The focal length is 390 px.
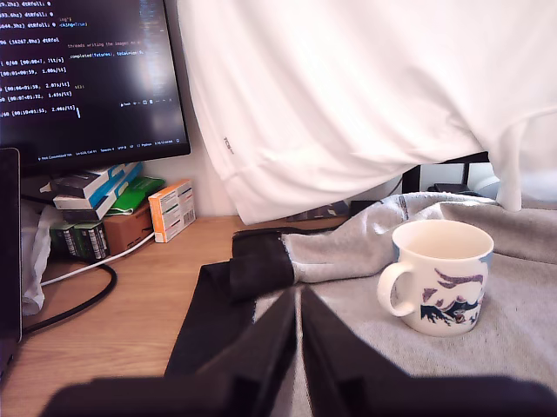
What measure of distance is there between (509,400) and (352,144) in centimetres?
50.0

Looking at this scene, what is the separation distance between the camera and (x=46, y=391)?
0.35 metres

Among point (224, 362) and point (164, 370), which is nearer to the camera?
point (224, 362)

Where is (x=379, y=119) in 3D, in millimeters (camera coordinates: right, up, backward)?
(128, 116, -519)

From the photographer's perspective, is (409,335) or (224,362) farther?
(409,335)

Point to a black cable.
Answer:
(85,304)

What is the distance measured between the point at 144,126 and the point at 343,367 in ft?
1.93

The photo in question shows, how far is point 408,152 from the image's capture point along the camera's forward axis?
20.84 inches

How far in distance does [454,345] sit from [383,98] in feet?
1.00

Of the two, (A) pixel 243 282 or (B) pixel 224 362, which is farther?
(A) pixel 243 282

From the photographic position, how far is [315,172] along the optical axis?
570 mm

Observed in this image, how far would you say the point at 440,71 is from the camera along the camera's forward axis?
0.47 m

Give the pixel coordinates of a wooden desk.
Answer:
(131, 322)

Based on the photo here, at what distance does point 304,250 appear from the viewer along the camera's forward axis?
20.61 inches

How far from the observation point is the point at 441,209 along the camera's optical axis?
1.813 ft

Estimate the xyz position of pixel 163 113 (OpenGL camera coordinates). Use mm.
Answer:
(-182, 145, -609)

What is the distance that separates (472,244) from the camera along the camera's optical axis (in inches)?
15.47

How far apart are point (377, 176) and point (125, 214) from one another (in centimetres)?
38.3

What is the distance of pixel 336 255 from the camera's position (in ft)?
1.67
